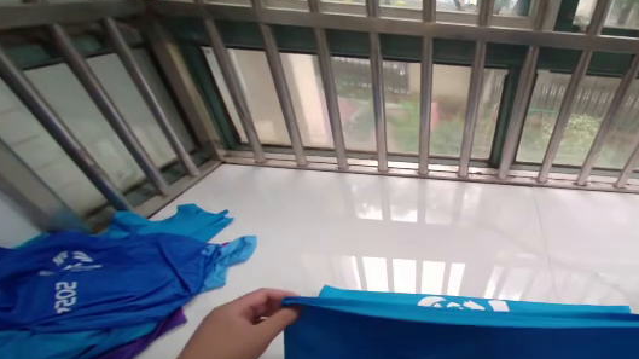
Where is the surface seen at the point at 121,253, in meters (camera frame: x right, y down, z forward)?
(-0.297, 0.165, 0.757)

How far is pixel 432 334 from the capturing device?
1.314 feet

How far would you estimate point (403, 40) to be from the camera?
0.78 meters

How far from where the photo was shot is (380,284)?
1.47 metres

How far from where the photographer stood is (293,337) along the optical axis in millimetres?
470

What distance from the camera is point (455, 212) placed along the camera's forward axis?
102.0cm

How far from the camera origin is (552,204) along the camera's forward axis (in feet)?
2.70

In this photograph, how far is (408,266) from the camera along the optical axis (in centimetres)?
130.6

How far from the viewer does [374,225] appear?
3.829 feet

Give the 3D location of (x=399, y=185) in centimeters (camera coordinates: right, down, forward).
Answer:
(20.6, 1.8, 98.5)

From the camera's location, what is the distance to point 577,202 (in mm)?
797
